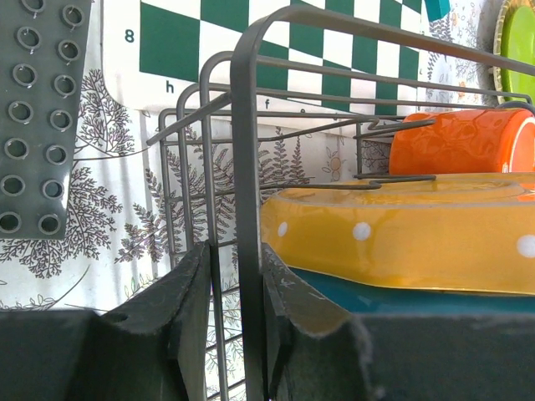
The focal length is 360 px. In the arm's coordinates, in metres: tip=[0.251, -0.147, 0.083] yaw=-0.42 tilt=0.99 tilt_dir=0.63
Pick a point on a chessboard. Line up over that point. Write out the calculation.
Chessboard: pixel (165, 33)
Spot straight below the gripper: (157, 229)
Offset right in the image ≈ 0.004 m
Offset up in the image ≈ 0.110 m
Image right, in the arm's axes = (cos(yaw), sin(yaw)) = (cos(-0.42), sin(-0.42)) = (0.913, -0.408)
Image up, in the arm's axes = (-sin(yaw), cos(yaw)) = (0.408, 0.913)
Move = offset right × image right + offset up × image up = 0.004 × (0.913, -0.408) + 0.110 × (0.408, 0.913) = (0.049, 0.099) m
Goal = tip + move = (0.251, -0.147) + (0.049, 0.099) = (0.300, -0.048) m
Distance to move = √(0.049² + 0.099²) = 0.110 m
Already lined up (within 0.02 m)? 0.110 ≥ 0.02, so no
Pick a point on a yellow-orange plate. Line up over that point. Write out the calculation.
Yellow-orange plate: pixel (486, 233)
Spot straight below the gripper: (157, 229)
Offset right in the image ≈ 0.043 m
Offset up in the image ≈ 0.012 m
Image right, in the arm's axes = (cos(yaw), sin(yaw)) = (cos(-0.42), sin(-0.42)) = (0.913, -0.408)
Image up, in the arm's axes = (-sin(yaw), cos(yaw)) = (0.408, 0.913)
Move = offset right × image right + offset up × image up = 0.043 × (0.913, -0.408) + 0.012 × (0.408, 0.913) = (0.044, -0.007) m
Goal = tip + move = (0.251, -0.147) + (0.044, -0.007) = (0.295, -0.154) m
Distance to move = √(0.044² + (-0.007)²) = 0.045 m
Already lined up (within 0.02 m)? 0.045 ≥ 0.02, so no
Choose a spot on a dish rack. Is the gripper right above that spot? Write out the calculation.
Dish rack: pixel (241, 92)
Spot straight below the gripper: (157, 229)
Offset right in the image ≈ -0.025 m, ignoring height (the point only appears right of the landing spot because of the viewpoint)
Offset up in the image ≈ 0.052 m
Image right, in the arm's axes = (cos(yaw), sin(yaw)) = (cos(-0.42), sin(-0.42)) = (0.913, -0.408)
Image up, in the arm's axes = (-sin(yaw), cos(yaw)) = (0.408, 0.913)
Move = offset right × image right + offset up × image up = -0.025 × (0.913, -0.408) + 0.052 × (0.408, 0.913) = (-0.002, 0.058) m
Goal = tip + move = (0.251, -0.147) + (-0.002, 0.058) = (0.249, -0.089) m
Distance to move = √((-0.002)² + 0.058²) = 0.058 m
Lined up (within 0.02 m)? 0.058 ≥ 0.02, so no
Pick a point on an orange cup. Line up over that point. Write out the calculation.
Orange cup: pixel (477, 141)
Spot straight below the gripper: (157, 229)
Offset right in the image ≈ 0.211 m
Offset up in the image ≈ 0.057 m
Image right, in the arm's axes = (cos(yaw), sin(yaw)) = (cos(-0.42), sin(-0.42)) = (0.913, -0.408)
Image up, in the arm's axes = (-sin(yaw), cos(yaw)) = (0.408, 0.913)
Move = offset right × image right + offset up × image up = 0.211 × (0.913, -0.408) + 0.057 × (0.408, 0.913) = (0.216, -0.034) m
Goal = tip + move = (0.251, -0.147) + (0.216, -0.034) = (0.467, -0.181) m
Distance to move = √(0.216² + (-0.034)²) = 0.219 m
Already lined up (within 0.02 m)? 0.219 ≥ 0.02, so no
